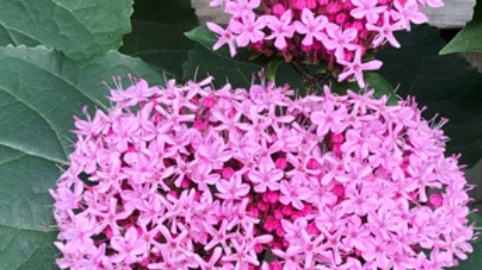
| distance camera to the large pink flower head at x=258, y=221 | 0.540 m. |
| depth to the surface at x=338, y=148 | 0.549 m. |
| range the large pink flower head at x=258, y=221 to the surface at x=338, y=148 | 0.039 m. |
